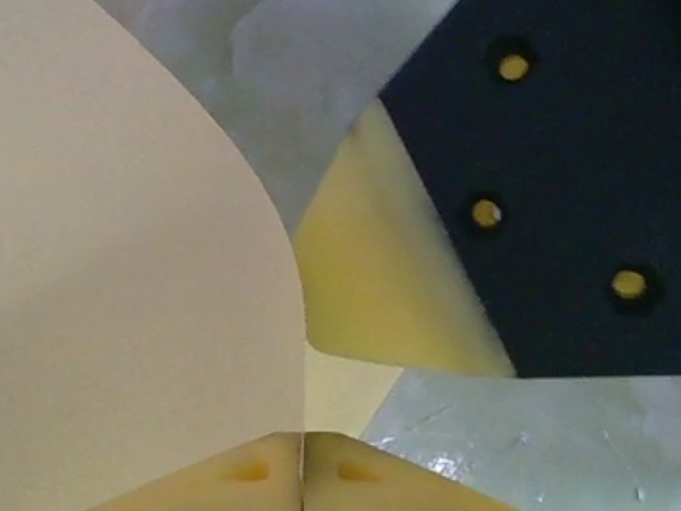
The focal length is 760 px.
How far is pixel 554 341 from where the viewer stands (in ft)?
0.28

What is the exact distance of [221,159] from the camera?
6.37 inches

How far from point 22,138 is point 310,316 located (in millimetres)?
74

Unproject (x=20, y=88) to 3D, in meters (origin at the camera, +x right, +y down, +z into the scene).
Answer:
(-0.065, -0.034, 0.147)

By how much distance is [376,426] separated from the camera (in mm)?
165

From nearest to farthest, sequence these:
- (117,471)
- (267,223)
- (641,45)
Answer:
(641,45) < (117,471) < (267,223)

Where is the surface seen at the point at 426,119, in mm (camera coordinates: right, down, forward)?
(10, -16, 88)

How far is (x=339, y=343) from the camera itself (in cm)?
10.9

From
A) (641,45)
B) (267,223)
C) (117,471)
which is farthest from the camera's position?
(267,223)

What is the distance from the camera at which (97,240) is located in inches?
5.80

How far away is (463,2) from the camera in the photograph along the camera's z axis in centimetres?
8.5

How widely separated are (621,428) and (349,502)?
0.13 metres

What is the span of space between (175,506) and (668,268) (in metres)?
0.06

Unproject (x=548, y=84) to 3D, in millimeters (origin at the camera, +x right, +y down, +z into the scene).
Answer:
(22, -19, 82)

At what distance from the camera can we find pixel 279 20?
17.5cm

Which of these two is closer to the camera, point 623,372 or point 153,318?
point 623,372

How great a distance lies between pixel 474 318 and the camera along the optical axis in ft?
0.29

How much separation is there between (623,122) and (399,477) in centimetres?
4.4

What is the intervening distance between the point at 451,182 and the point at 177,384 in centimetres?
8.3

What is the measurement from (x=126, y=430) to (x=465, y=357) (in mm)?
79

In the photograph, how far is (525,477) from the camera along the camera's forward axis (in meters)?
0.18

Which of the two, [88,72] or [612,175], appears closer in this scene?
[612,175]

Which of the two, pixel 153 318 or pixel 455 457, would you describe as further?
pixel 455 457
